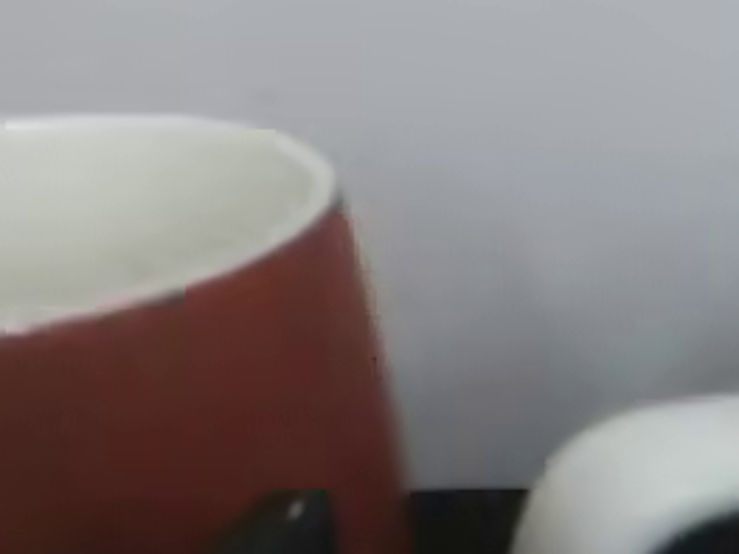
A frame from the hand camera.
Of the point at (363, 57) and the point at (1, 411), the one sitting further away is the point at (363, 57).
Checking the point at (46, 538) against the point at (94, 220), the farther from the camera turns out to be the point at (94, 220).
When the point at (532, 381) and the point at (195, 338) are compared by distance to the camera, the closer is the point at (195, 338).
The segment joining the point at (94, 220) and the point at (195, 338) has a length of 5.6cm.
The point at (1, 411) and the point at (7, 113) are 14.3cm apart.
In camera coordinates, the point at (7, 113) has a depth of 26.0cm.
